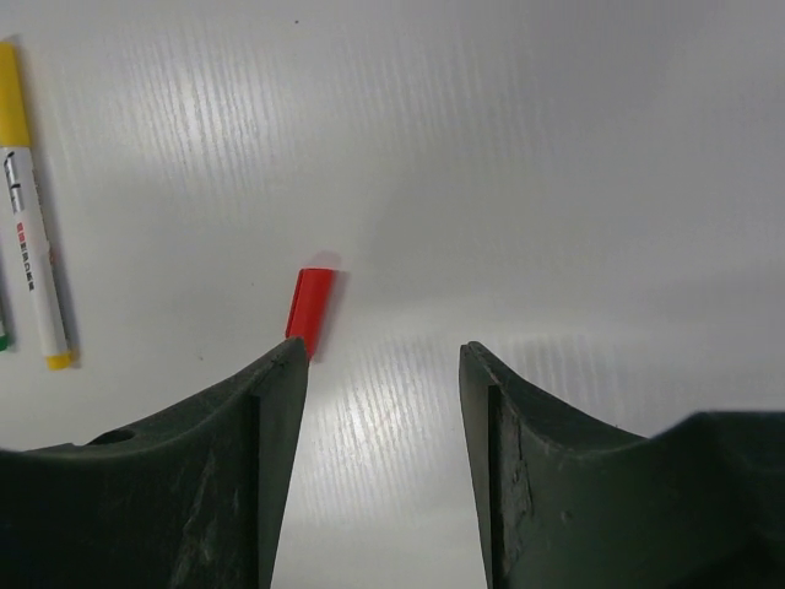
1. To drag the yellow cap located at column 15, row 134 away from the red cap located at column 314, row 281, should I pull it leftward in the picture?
yes
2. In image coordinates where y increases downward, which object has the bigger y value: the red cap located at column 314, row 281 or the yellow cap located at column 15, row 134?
the red cap
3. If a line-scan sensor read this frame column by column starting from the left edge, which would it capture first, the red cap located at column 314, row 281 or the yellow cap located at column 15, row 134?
the yellow cap
